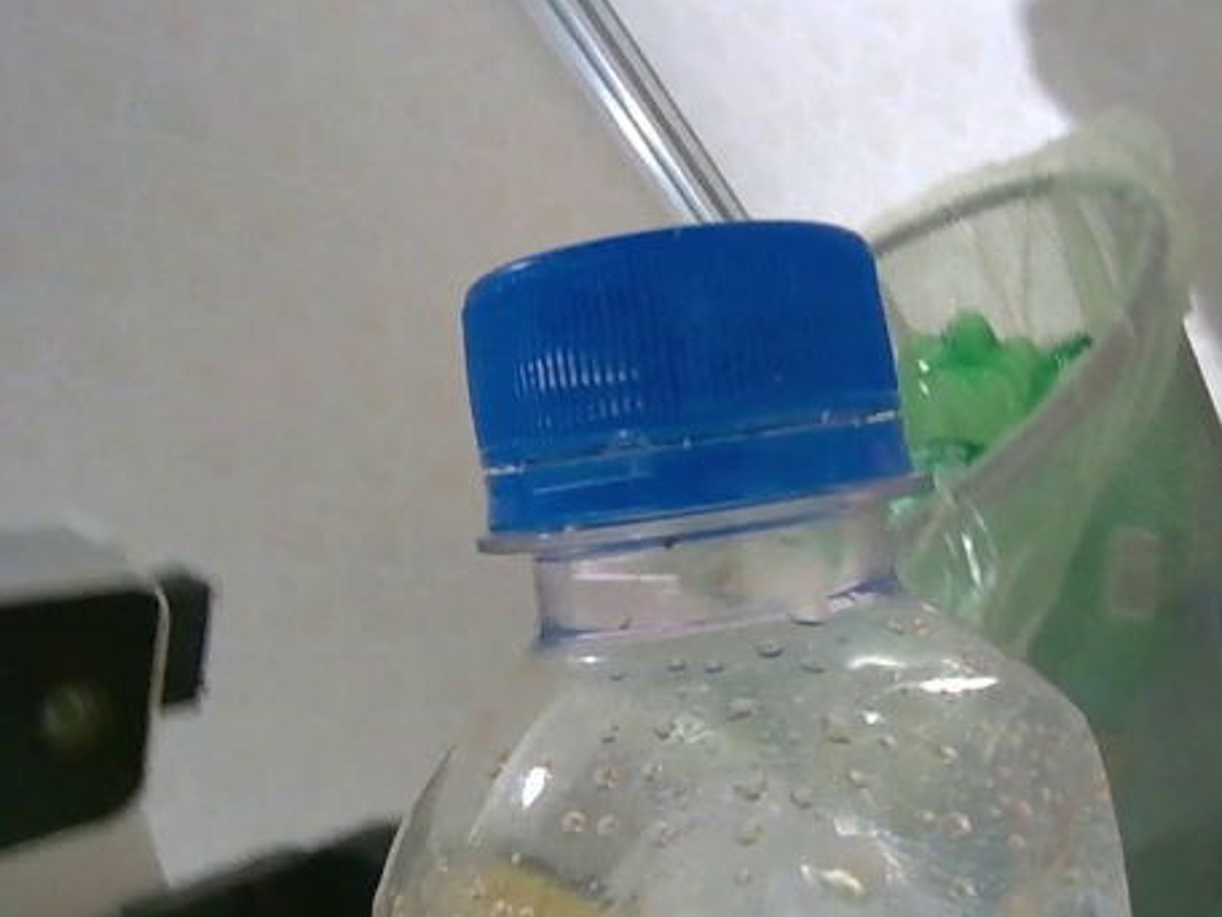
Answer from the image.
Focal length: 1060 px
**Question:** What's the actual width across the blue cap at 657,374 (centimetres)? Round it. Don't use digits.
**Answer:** two centimetres

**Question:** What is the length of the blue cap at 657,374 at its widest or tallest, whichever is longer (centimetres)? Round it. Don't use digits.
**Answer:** three centimetres

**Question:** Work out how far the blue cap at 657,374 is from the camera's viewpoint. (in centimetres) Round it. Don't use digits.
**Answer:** seven centimetres

